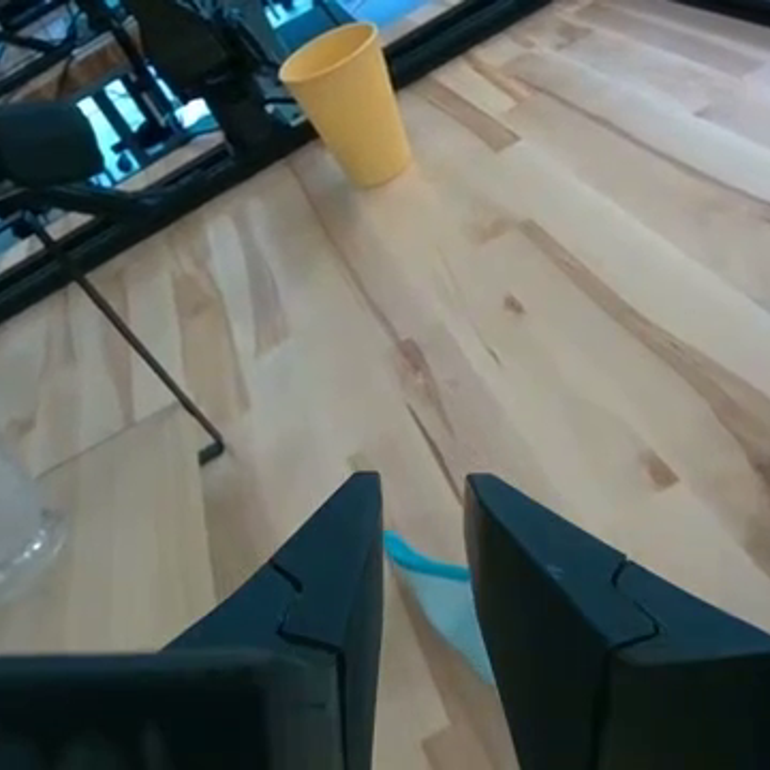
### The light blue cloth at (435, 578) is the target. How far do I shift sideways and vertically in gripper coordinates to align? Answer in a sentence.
To center the light blue cloth at (435, 578) on the tool axis, the gripper moves 1.6 cm to the right and 13.3 cm down.

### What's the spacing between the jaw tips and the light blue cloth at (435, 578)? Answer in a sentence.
The light blue cloth at (435, 578) is 21.0 cm away.

